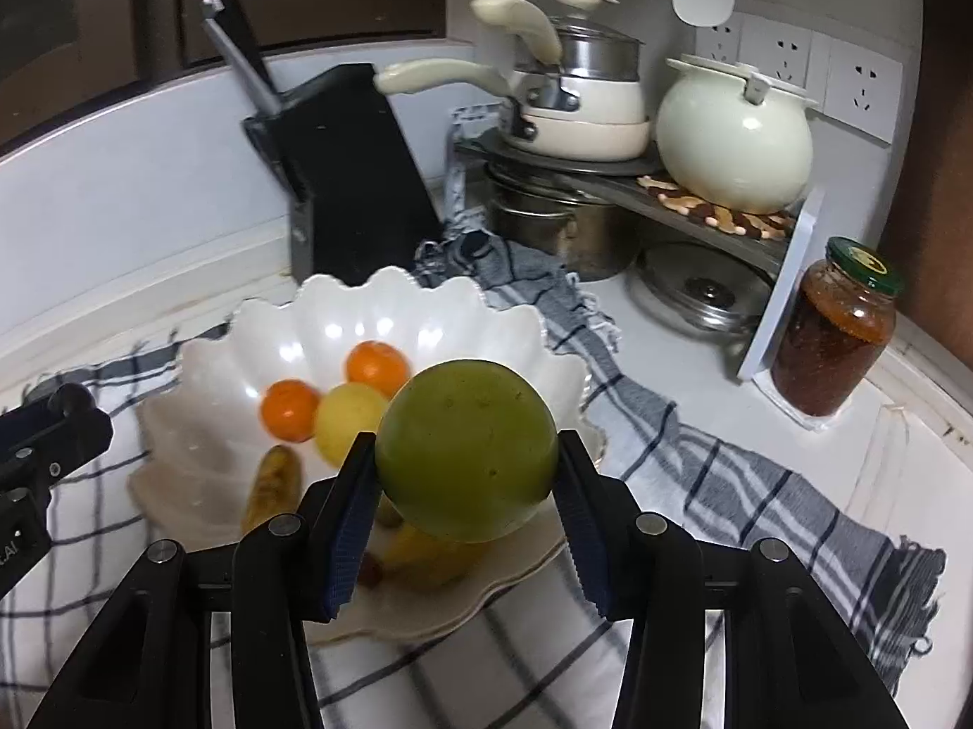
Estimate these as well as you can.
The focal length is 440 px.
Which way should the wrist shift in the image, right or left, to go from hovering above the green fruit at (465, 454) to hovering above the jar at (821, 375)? right
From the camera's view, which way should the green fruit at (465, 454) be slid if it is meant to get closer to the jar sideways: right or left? right
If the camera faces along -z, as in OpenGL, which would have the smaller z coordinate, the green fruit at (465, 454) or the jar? the jar
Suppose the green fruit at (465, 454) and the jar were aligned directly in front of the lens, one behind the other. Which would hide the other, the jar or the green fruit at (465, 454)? the green fruit
